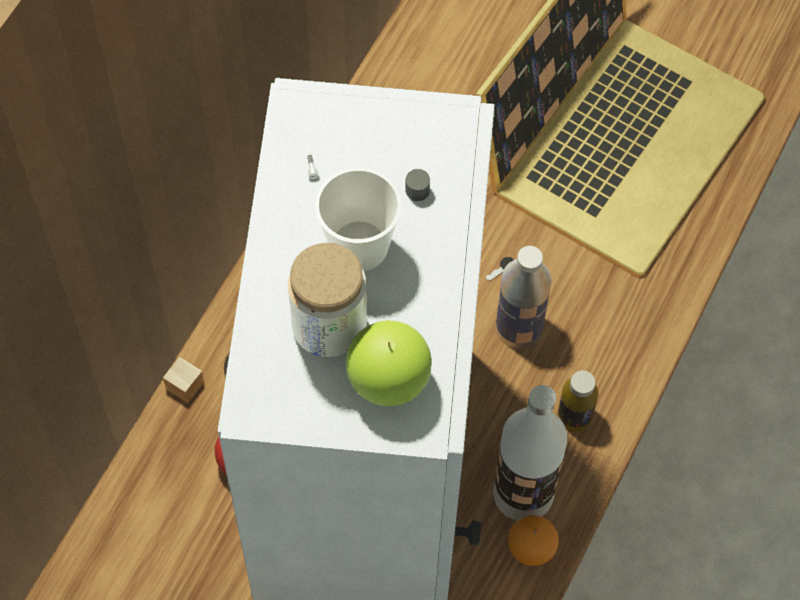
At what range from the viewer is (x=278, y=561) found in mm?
2014

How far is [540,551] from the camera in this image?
7.300ft

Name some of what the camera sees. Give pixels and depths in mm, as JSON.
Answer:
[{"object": "laptop", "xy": [608, 128], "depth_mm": 2539}, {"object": "cube", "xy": [183, 379], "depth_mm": 2337}]

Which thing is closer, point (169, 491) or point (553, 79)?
point (169, 491)

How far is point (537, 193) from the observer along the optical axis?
2.491m

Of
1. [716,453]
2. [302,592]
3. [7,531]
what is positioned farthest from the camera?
[716,453]

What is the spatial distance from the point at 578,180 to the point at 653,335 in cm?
24.5

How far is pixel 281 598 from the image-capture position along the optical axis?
2.134 m

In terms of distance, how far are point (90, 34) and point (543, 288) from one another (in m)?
0.664

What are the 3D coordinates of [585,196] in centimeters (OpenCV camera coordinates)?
(25.1, -14.0, 248.9)

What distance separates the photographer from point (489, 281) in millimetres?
2444

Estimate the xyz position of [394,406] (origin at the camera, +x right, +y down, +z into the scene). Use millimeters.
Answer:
(-5, 100, 1720)

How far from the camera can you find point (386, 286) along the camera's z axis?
177.7cm

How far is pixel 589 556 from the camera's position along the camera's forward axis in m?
3.139

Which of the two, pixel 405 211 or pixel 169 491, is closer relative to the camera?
pixel 405 211

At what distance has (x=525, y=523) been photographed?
7.339ft

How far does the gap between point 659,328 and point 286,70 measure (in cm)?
100.6

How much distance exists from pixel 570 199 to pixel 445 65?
0.917ft
